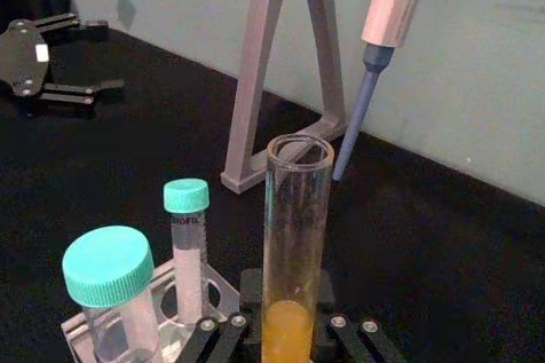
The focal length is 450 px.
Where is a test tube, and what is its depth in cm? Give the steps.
Pixel: (306, 211)
Endpoints: (264, 252), (321, 255)
Apparent size = √((321 - 264)² + (255 - 252)²) = 57 px
Real size ≈ 1.6 cm
Depth = focal length · real size / apparent size = 450 · 1.6 / 57 = 12.6 cm
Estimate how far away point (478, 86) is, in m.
0.40
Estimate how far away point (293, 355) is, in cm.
13.9
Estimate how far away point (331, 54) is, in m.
0.44
